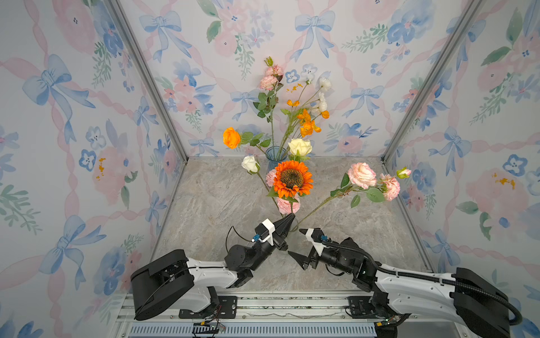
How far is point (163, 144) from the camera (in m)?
1.056
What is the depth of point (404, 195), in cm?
111.7
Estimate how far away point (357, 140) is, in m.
1.175
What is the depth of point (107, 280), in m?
0.686
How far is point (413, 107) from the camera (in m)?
0.992
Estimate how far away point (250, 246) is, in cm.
64.7
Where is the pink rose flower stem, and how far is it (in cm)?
(267, 101), 89.0 cm
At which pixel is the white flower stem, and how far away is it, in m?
(321, 104), 0.864 m
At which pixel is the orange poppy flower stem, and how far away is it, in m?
(308, 126), 0.834 m
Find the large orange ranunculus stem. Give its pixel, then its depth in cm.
(233, 139), 72.0 cm
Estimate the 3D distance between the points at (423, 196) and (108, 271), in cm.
128.7
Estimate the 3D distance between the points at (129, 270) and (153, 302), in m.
0.494
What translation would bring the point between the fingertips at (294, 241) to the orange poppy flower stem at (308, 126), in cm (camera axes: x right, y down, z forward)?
6.5, -43.0, 8.8
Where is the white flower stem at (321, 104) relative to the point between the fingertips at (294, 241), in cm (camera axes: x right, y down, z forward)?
12.3, -52.8, 11.8
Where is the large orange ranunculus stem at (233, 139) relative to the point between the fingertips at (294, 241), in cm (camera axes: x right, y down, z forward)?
-21.2, -35.5, -2.6
